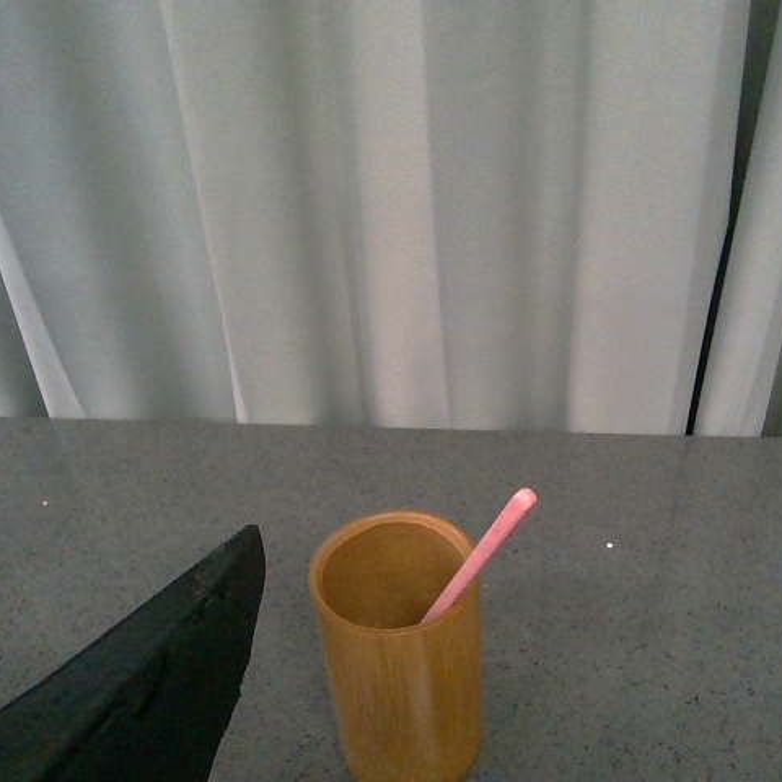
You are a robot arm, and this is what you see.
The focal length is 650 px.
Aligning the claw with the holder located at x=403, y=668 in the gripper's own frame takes 3.7 centimetres left and 17.7 centimetres down.
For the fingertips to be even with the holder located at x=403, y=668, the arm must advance 11.2 centimetres.
